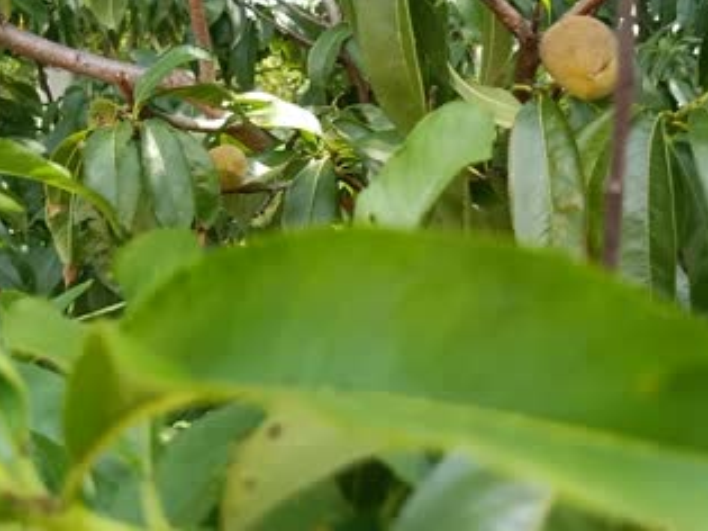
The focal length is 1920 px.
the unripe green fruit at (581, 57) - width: 5 centimeters.
